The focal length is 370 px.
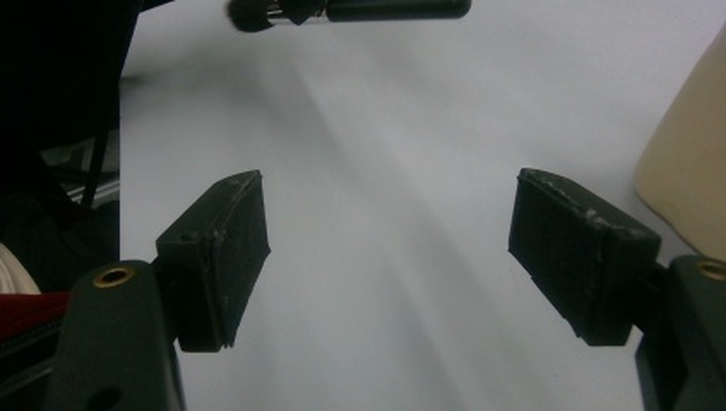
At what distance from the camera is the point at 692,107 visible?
15.3 centimetres

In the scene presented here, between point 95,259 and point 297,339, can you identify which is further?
point 95,259

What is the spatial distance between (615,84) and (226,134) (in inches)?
11.36

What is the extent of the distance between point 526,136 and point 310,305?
0.569ft

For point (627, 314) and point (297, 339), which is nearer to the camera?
point (627, 314)

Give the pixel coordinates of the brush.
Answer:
(377,12)

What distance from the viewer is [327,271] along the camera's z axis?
0.675 ft

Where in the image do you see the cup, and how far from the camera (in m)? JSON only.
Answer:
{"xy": [685, 154], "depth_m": 0.162}

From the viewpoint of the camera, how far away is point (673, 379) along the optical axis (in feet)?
0.205

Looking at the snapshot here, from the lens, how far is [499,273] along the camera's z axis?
0.189 meters

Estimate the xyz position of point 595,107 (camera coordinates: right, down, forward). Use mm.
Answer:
(157, -66, 249)

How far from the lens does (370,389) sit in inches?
6.52

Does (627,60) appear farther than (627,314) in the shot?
Yes

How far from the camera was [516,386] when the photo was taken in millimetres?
158

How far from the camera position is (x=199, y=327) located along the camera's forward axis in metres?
0.075

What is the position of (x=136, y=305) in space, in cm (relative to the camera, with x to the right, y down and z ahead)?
(-3.8, 1.7, 6.3)

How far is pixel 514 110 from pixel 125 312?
0.259 meters

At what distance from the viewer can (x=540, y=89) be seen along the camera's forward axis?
0.878ft

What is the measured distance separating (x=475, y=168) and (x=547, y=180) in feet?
0.478
